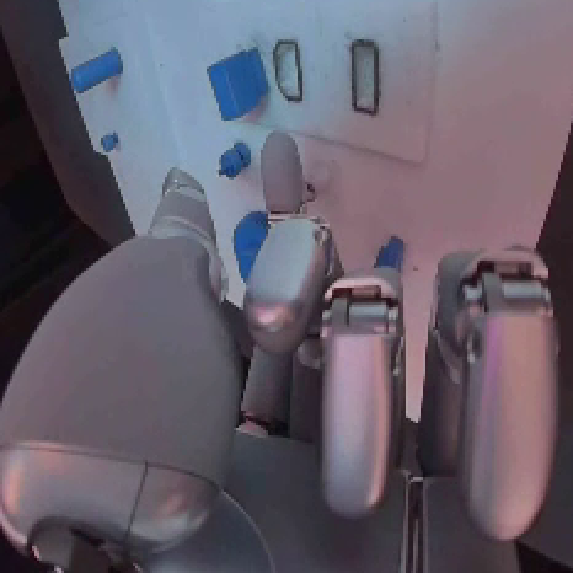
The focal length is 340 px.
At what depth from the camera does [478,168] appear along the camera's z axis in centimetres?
12.5

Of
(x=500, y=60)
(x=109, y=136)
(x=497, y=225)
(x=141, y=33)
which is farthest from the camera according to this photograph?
(x=109, y=136)

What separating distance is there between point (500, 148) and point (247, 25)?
0.119 metres

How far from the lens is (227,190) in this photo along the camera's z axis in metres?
0.225

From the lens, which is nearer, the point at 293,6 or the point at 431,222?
the point at 293,6

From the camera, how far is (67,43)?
0.224 m

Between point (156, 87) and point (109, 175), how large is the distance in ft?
0.592

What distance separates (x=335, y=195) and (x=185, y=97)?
10.7 centimetres

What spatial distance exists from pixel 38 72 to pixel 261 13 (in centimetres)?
37.7

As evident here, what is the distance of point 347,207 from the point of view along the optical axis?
17.5 cm

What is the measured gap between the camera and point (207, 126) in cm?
19.7

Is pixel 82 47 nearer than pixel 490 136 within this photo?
No

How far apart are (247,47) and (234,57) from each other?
0.015 metres

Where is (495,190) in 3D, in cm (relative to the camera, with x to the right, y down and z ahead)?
(8.9, -3.0, 12.6)

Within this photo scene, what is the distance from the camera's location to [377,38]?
11.2 cm

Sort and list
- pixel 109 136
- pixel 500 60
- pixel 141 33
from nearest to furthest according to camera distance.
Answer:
pixel 500 60, pixel 141 33, pixel 109 136

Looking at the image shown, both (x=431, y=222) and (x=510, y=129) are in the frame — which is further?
(x=431, y=222)

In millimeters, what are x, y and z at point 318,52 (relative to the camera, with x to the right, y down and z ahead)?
(16, -78, 128)

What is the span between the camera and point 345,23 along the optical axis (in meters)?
0.115

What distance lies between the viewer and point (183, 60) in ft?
0.566

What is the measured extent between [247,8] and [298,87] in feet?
0.128

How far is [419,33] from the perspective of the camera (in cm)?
10.4

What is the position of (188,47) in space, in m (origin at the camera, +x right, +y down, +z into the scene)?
(-0.054, -0.109, 0.165)
